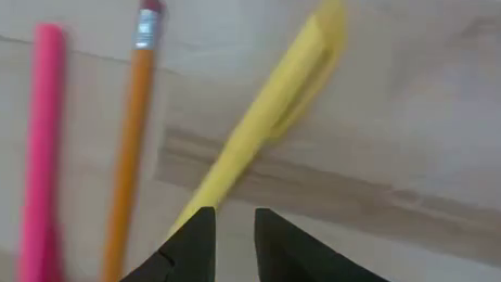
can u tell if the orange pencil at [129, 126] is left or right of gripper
left
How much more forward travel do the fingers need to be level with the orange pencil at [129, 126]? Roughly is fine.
~44 millimetres
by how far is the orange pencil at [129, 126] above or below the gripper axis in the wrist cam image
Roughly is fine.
18 millimetres up
